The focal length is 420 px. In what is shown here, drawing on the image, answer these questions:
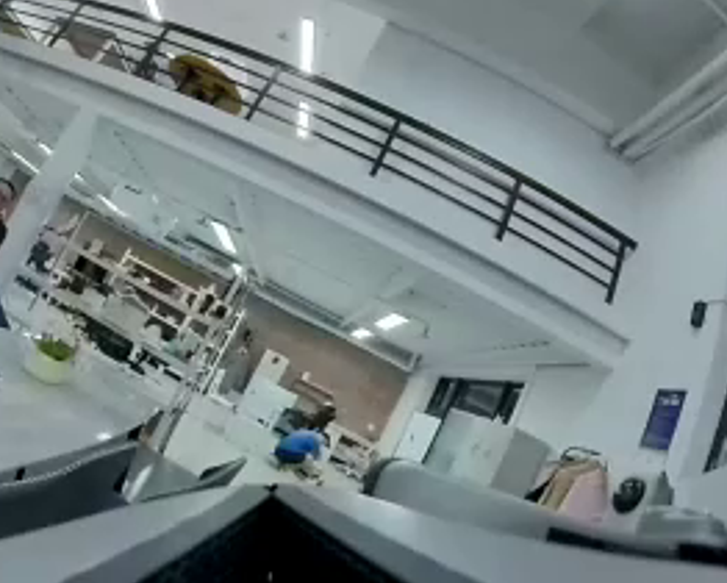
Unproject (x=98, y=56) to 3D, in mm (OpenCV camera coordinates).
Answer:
(-2859, -2708, 3731)

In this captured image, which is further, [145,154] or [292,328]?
[292,328]

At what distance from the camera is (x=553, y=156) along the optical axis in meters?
4.124

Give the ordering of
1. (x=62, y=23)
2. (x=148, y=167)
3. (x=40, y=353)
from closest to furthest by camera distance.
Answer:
1. (x=40, y=353)
2. (x=62, y=23)
3. (x=148, y=167)

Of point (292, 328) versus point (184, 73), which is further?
point (292, 328)

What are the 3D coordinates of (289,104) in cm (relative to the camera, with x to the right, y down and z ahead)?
(-63.4, -175.8, 368.5)

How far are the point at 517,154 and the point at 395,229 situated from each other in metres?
1.642

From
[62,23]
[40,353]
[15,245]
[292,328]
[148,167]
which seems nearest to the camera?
[40,353]

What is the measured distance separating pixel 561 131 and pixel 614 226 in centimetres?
108.4

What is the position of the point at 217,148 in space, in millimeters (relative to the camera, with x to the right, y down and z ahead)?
(-1188, -1219, 3267)

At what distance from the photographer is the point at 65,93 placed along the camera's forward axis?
3126mm

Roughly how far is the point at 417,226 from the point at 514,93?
6.800ft

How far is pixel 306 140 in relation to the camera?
12.018 feet

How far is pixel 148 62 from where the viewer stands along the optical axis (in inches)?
140.62

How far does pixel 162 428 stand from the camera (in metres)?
2.979

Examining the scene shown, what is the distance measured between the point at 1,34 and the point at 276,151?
353.2 centimetres

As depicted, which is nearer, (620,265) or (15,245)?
(15,245)

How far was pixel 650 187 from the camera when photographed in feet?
13.364

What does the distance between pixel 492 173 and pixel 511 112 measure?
0.788 metres

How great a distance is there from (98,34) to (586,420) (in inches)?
245.39

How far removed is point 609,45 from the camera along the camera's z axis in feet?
12.859

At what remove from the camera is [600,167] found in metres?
4.202

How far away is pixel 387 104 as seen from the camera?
3939mm
